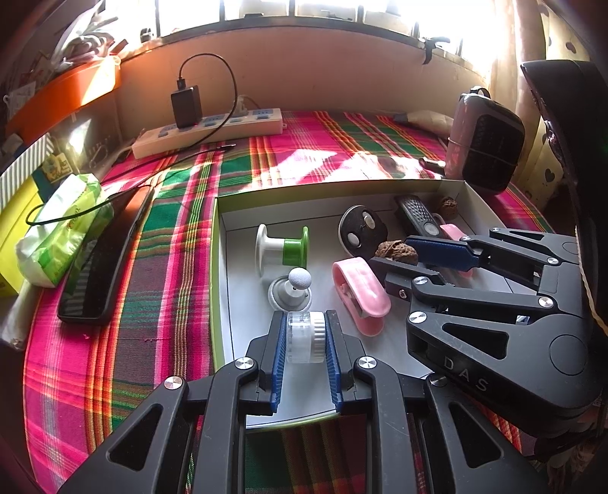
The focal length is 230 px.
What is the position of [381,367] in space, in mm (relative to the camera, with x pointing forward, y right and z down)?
(75, 28, 39)

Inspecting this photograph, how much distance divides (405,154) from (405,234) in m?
0.19

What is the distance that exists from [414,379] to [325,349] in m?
0.04

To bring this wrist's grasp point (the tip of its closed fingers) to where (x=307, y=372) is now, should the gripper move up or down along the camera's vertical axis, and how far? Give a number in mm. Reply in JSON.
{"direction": "down", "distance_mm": 28}

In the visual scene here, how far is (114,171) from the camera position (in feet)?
0.91

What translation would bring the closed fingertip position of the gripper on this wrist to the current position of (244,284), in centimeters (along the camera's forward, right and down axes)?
(2.1, -3.9, -1.7)

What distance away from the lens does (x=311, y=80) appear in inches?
15.04

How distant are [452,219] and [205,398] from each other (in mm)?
236

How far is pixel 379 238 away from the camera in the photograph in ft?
0.54

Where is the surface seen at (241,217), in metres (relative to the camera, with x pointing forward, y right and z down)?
(0.176, -0.048, -0.032)

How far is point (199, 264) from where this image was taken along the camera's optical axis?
0.16 meters

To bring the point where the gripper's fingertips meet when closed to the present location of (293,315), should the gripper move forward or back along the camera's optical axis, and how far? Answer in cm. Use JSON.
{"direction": "back", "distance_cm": 2.1}

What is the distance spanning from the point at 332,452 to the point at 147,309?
14.9 cm

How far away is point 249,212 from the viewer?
175 millimetres

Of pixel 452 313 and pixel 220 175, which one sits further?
pixel 220 175

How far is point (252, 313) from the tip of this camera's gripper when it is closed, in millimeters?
32

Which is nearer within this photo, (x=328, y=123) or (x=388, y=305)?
(x=388, y=305)

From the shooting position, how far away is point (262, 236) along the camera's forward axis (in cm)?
13.6

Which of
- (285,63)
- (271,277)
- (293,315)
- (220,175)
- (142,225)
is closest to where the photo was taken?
(293,315)

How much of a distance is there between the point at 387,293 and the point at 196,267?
13.3 cm

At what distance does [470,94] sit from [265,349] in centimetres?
33.1

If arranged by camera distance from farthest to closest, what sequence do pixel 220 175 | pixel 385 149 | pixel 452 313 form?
pixel 385 149 → pixel 220 175 → pixel 452 313

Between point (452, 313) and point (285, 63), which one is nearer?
point (452, 313)

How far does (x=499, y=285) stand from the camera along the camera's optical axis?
15.8cm

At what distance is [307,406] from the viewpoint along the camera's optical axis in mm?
106

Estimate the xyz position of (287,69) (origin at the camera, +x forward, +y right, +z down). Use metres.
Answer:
(0.359, -0.034, -0.379)

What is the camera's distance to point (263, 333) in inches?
5.17
